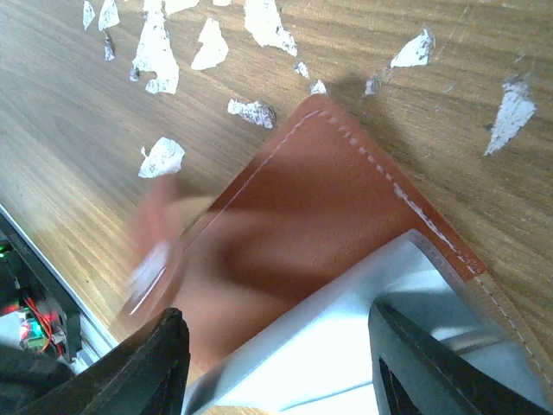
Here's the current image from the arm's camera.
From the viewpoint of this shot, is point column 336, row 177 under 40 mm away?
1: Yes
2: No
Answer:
2
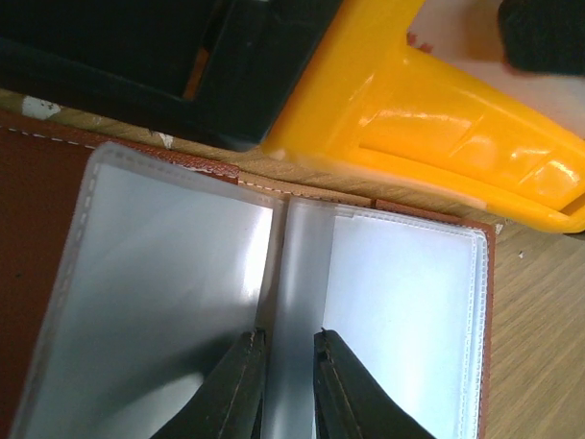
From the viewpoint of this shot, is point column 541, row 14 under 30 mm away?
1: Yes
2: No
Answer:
2
